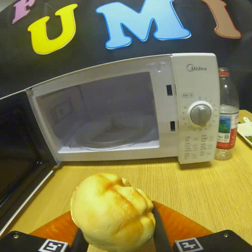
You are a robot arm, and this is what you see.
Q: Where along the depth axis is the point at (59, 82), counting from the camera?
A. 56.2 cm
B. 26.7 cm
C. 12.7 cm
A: B. 26.7 cm
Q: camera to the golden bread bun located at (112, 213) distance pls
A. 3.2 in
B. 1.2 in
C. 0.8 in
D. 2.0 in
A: A. 3.2 in
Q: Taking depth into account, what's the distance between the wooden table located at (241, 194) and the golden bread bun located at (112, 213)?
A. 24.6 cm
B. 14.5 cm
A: A. 24.6 cm
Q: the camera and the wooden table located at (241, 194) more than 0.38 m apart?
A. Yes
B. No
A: B. No
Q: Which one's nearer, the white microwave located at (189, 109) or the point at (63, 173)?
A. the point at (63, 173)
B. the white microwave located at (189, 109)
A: B. the white microwave located at (189, 109)
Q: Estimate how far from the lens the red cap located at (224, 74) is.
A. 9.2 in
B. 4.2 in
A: A. 9.2 in
